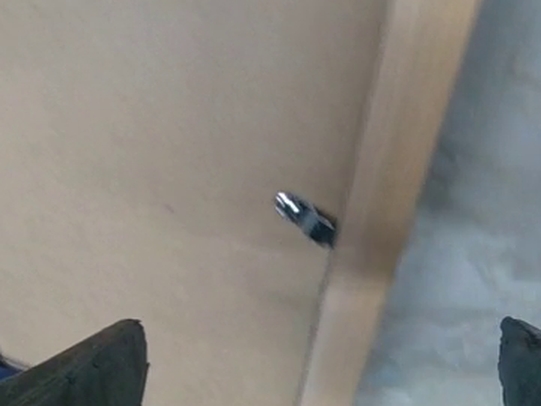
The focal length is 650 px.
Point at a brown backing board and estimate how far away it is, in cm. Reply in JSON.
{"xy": [29, 56], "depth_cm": 16.5}
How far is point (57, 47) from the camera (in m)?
0.16
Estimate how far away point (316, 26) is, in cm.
14.0
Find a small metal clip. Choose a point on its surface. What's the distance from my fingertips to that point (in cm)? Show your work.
Where the fingertips would meet: at (321, 338), depth ≈ 14.8 cm
Small metal clip: at (315, 222), depth ≈ 16.5 cm
Ahead = object depth − fingertip depth = 16.5 − 14.8 = 1.7 cm
Right of the fingertips ≈ -0.2 cm
Down from the fingertips ≈ -2.6 cm
Total distance = √(ahead² + right² + down²) = √(1.7² + (-0.2)² + (-2.6)²) = 3.1 cm
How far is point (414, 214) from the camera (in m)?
0.16
